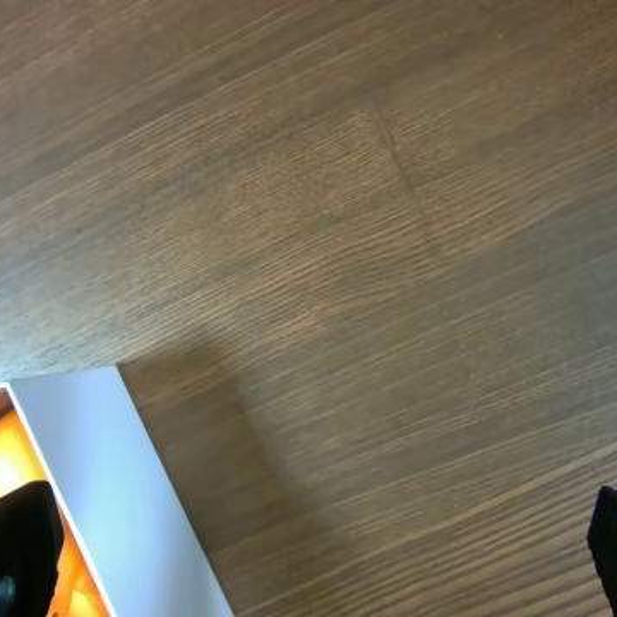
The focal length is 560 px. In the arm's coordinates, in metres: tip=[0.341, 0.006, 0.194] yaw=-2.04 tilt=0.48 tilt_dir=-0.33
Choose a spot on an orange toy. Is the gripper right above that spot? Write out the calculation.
Orange toy: pixel (7, 468)
Spot straight below the gripper: (369, 389)
Gap right in the picture ≈ -0.164 m
Gap up in the picture ≈ -0.033 m
Picture right, in the arm's axes = (cos(yaw), sin(yaw)) = (cos(-2.04), sin(-2.04)) = (-0.452, -0.892)
Picture up, in the arm's axes = (-sin(yaw), cos(yaw)) = (0.892, -0.452)
Move = gap right × picture right + gap up × picture up = -0.164 × (-0.452, -0.892) + (-0.033) × (0.892, -0.452) = (0.045, 0.161) m
Target = tip + move = (0.341, 0.006) + (0.045, 0.161) = (0.386, 0.167) m
Length of the move = √(0.045² + 0.161²) = 0.167 m
Lined up (within 0.02 m)? 0.167 ≥ 0.02, so no
